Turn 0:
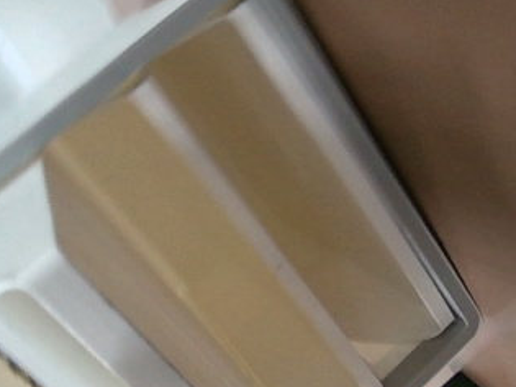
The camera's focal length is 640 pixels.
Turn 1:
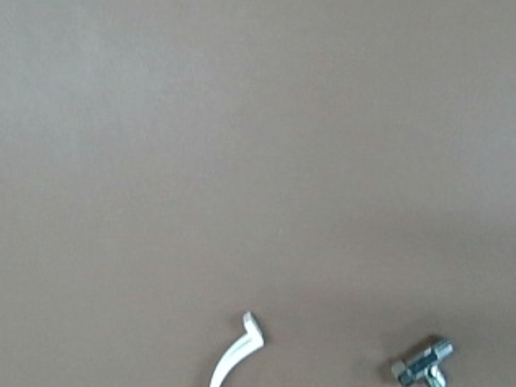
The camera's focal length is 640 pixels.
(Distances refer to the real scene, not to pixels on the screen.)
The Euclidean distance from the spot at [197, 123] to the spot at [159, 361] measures 22.6 centimeters.
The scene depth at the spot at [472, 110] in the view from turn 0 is 26.5 centimeters.
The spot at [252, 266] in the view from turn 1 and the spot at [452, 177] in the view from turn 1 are 20.1 centimeters apart.
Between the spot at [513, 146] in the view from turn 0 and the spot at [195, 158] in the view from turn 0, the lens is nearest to the spot at [513, 146] in the view from turn 0.
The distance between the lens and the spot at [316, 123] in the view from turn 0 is 36.3 centimeters.
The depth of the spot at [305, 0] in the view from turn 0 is 32.6 centimeters.
